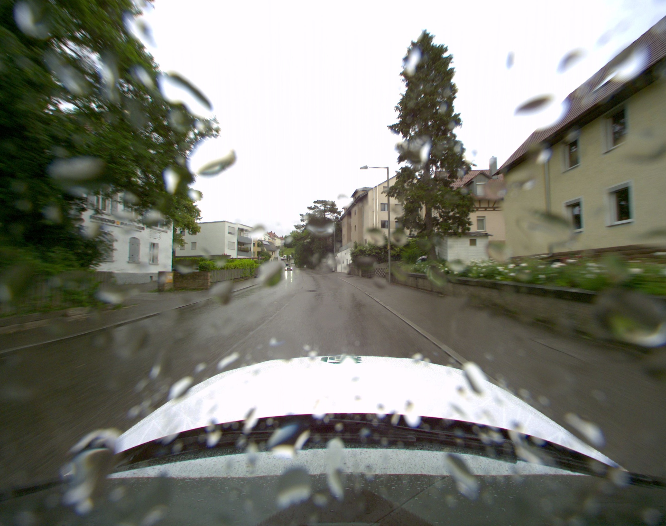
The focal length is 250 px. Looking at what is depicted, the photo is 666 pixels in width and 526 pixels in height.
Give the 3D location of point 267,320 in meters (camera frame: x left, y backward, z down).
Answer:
(1.99, -7.04, 1.65)

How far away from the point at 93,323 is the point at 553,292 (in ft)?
37.2

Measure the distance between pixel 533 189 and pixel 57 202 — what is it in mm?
19238

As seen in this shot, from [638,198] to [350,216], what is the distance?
44774mm

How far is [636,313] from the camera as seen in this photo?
12.3 feet

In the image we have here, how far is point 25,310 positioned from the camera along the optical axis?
19.3 feet

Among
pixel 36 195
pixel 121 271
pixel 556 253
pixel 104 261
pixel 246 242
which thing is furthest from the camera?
pixel 246 242

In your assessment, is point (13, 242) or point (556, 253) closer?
point (13, 242)

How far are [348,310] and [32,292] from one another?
26.7 ft

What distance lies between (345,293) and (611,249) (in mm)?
11050

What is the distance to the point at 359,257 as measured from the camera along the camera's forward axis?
91.3 feet

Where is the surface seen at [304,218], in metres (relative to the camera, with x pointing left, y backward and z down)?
(9.40, -70.54, -12.13)

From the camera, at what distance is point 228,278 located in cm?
1918

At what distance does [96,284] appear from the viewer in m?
7.61

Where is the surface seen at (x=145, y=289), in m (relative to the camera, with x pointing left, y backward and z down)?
(12.81, -16.63, 1.86)

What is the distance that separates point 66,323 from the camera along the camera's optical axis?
663 centimetres

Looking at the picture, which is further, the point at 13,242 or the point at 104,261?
the point at 104,261

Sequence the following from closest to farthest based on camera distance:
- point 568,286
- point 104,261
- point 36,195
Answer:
point 568,286, point 36,195, point 104,261

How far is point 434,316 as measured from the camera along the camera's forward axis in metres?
6.66

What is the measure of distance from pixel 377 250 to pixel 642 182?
61.4 ft

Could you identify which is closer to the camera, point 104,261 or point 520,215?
point 104,261

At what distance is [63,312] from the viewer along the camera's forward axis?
6687 millimetres

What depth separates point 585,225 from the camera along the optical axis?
1070 cm
